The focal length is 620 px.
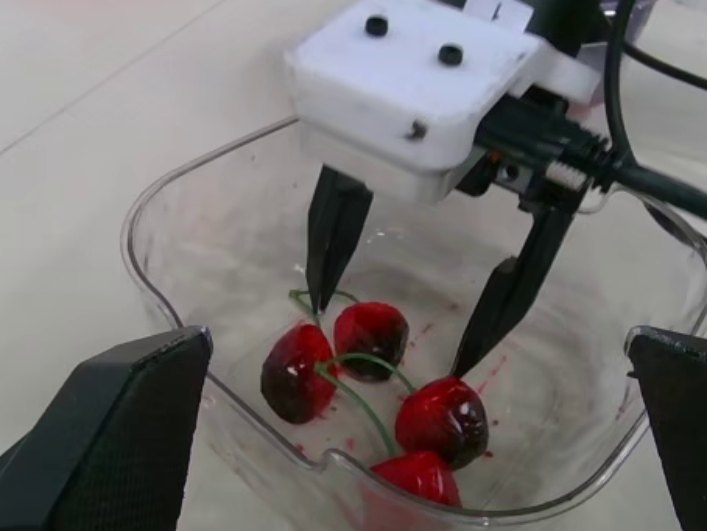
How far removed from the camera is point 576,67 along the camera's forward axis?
170mm

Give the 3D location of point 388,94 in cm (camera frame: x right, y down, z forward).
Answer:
(0.7, -3.3, 12.2)

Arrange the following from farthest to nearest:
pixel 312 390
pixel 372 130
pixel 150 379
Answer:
1. pixel 312 390
2. pixel 372 130
3. pixel 150 379

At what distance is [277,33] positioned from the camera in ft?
1.483

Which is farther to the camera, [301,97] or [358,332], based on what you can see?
[358,332]

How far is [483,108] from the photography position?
125 mm

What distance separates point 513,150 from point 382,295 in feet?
0.438

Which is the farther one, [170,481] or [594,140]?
[594,140]

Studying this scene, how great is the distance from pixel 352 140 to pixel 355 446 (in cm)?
11.9

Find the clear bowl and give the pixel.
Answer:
(139, 246)

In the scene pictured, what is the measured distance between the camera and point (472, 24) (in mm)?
144

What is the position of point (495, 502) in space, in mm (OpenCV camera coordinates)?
(48, 80, 201)

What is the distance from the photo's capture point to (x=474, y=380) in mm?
235

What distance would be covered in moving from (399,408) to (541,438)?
54 mm

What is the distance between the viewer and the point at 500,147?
139 mm

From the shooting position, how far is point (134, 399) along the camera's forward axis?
0.232ft

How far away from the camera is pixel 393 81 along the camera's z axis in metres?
0.125

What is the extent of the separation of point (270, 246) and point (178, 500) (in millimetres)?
195
